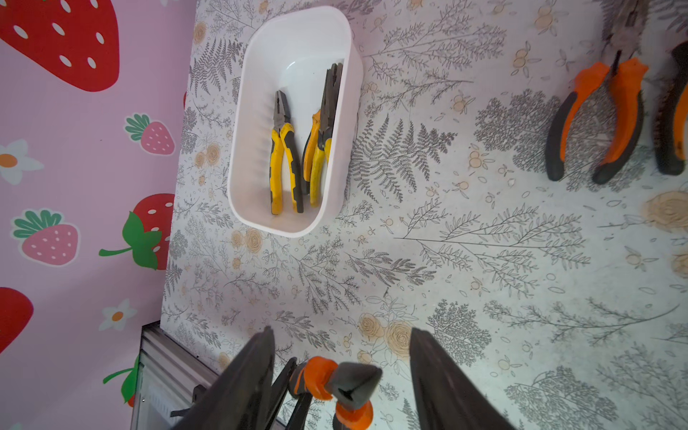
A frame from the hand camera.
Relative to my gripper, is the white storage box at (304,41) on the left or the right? Left
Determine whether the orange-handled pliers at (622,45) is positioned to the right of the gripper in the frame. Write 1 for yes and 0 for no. 1
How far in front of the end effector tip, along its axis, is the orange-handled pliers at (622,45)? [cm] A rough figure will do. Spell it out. Sixteen centimetres
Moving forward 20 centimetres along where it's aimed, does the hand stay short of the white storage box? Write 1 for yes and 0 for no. 1
